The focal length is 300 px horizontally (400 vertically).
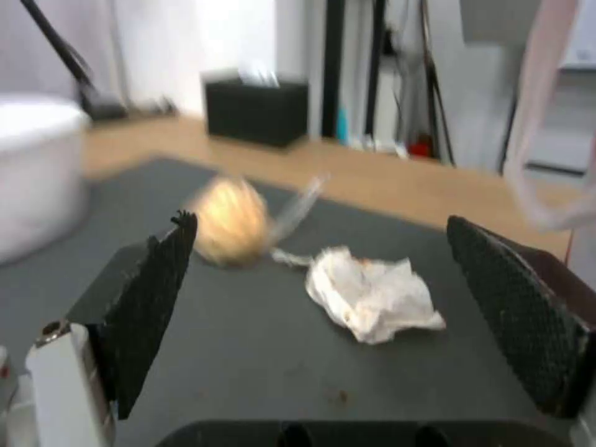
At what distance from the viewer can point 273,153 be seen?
603mm

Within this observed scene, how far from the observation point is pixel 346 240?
1.191 ft

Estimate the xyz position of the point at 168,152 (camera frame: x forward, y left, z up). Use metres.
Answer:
(0.588, 0.254, 0.097)

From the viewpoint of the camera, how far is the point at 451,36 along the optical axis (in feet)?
7.955

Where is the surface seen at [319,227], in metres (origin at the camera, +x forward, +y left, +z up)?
(0.384, -0.026, -0.008)

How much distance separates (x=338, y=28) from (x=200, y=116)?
40.3 cm

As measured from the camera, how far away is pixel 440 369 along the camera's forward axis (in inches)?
9.07

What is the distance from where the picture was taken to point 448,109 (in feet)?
8.497

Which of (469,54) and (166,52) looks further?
(469,54)

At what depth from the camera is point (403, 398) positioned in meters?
0.211

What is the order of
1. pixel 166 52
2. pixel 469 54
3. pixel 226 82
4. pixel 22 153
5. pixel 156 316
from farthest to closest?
pixel 469 54
pixel 166 52
pixel 226 82
pixel 22 153
pixel 156 316

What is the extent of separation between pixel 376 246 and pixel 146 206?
1.007 ft

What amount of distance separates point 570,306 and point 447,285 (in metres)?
0.249

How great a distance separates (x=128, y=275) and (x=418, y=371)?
214 mm

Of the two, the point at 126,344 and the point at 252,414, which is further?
the point at 252,414

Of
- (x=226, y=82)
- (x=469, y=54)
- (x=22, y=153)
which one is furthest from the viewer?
(x=469, y=54)

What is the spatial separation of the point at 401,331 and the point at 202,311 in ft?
0.572

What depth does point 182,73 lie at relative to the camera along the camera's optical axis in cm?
82.8

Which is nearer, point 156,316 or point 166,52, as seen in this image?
point 156,316

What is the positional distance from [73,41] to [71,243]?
2.657 ft

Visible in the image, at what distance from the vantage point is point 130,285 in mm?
79

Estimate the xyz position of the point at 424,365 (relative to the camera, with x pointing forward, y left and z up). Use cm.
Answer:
(23.3, -9.8, -8.6)

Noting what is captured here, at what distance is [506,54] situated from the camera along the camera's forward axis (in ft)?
7.501
